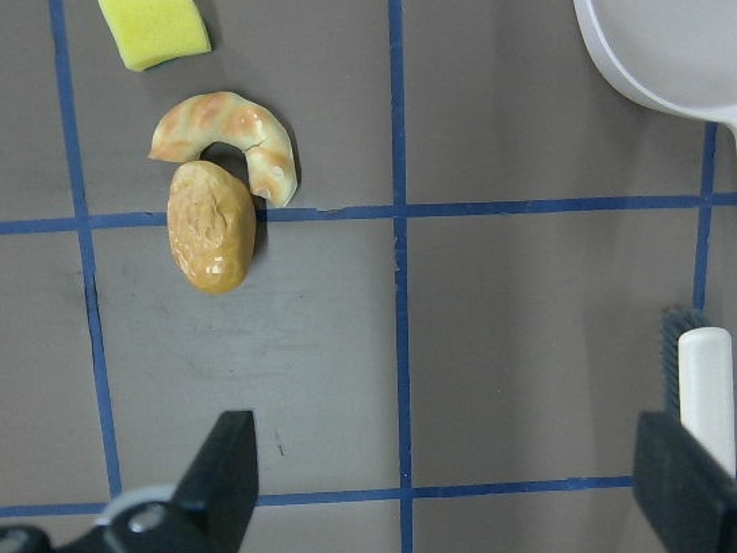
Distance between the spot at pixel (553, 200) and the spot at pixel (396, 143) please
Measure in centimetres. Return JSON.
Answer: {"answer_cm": 13.0}
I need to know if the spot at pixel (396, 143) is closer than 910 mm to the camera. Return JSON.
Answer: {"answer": true}
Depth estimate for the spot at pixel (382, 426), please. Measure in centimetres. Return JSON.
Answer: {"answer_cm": 50.0}
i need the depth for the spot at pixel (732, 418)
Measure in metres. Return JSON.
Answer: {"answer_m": 0.451}
